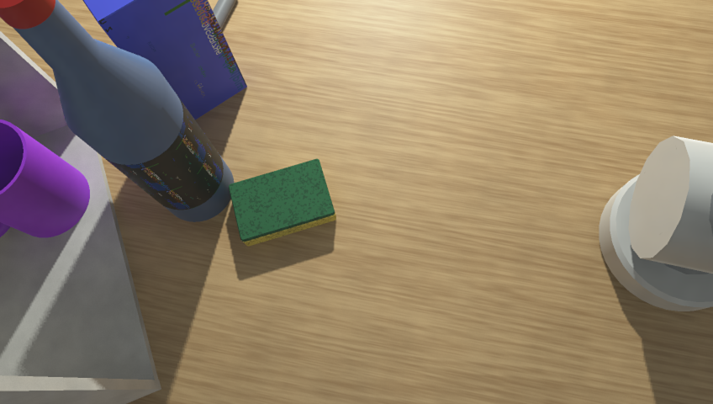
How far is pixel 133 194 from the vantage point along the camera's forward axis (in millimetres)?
562

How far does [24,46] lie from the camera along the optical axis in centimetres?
63.3

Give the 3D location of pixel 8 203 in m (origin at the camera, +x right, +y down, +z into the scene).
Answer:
(-0.303, 0.001, 0.459)

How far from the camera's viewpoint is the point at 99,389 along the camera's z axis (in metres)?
0.39

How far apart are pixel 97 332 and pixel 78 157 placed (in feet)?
0.63

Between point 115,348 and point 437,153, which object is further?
point 437,153

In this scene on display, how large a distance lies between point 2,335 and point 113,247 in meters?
0.13

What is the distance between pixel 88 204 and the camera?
0.55 m

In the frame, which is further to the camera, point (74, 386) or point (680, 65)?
point (680, 65)

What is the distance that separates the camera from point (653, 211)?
43.2 cm

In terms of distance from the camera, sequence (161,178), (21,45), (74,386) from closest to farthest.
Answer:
1. (74,386)
2. (161,178)
3. (21,45)

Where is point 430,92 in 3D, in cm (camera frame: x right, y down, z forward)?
(8.3, -12.2, 58.4)

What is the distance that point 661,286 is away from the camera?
46.8 centimetres

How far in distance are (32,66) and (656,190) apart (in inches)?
22.34

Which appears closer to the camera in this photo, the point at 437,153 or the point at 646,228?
the point at 646,228

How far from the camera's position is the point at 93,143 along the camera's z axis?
373mm

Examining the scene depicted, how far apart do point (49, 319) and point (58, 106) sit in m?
0.22

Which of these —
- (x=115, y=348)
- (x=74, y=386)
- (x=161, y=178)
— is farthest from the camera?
(x=115, y=348)

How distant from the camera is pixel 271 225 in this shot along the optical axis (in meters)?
0.52

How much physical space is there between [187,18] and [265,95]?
5.58 inches

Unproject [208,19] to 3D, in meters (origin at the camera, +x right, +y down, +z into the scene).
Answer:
(-0.136, -0.167, 0.482)

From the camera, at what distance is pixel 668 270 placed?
472mm

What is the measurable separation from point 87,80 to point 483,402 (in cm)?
41.1
